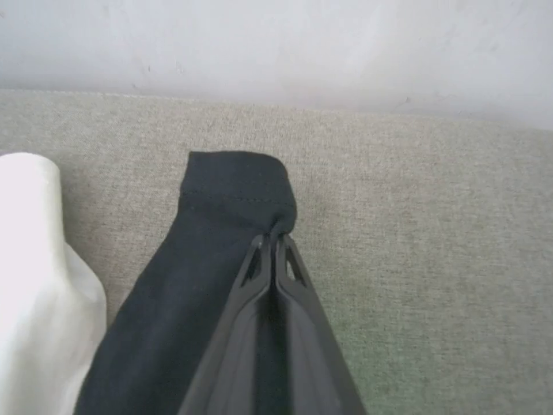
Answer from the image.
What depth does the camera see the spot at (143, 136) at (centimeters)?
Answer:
Roughly 18.7 centimeters.
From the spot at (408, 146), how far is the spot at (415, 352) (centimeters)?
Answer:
It comes to 13.2 centimeters.
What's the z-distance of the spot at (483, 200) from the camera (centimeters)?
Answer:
Depth: 18.3 centimeters.
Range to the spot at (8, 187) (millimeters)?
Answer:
150 millimeters or so.
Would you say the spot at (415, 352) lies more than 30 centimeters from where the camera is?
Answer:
no
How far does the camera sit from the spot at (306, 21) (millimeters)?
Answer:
Around 228 millimeters.
